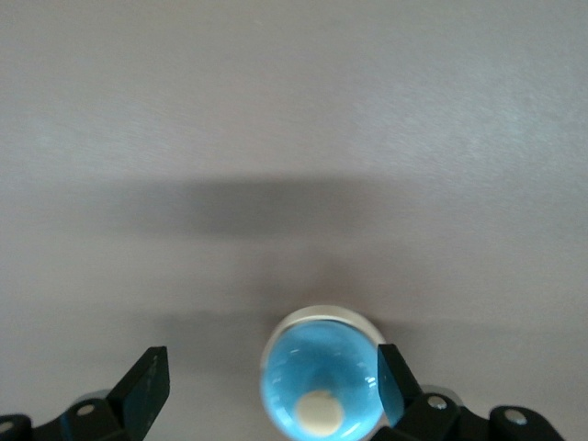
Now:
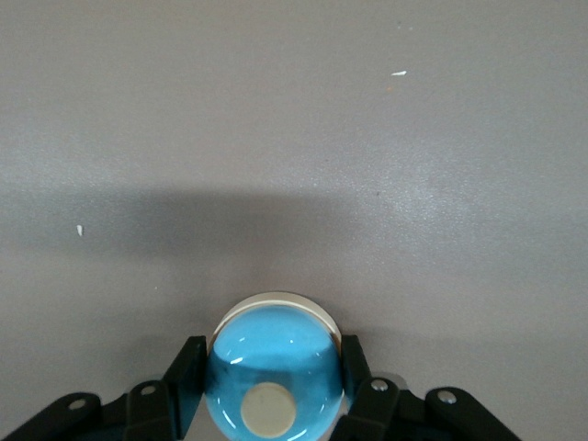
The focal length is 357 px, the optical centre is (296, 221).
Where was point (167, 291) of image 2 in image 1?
[272, 18]
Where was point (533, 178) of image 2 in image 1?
out of view
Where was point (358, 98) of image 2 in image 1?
out of view
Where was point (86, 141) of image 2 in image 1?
out of view
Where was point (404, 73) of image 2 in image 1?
out of view
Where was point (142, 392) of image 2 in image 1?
on the gripper
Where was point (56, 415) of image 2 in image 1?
on the gripper
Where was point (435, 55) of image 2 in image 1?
out of view
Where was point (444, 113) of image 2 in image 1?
out of view
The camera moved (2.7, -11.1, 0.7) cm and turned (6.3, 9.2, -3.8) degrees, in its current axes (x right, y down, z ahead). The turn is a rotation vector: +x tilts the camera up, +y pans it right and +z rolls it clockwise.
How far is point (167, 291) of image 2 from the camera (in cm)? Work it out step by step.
Same point in image 1: (272, 18)
Lens distortion: small
Corrected for the turn = (272, 18) rotated by (-6.3, -9.2, 3.8) degrees = (228, 61)
Disparity in y = 61 - 291 = -230 px
Pixels from centre = 61 - 221 = -160 px
Depth = (focal length · move down - pixels from centre · move ahead) / disparity = (357 · (-11.1) - (-160) · 0.7) / (-230) = (-3962.7 - (-112)) / (-230) = -3850.7 / (-230) = 16.7 cm
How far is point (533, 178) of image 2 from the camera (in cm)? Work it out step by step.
Same point in image 1: out of view, so can't triangulate
Depth by eye ≈ 15.8 cm
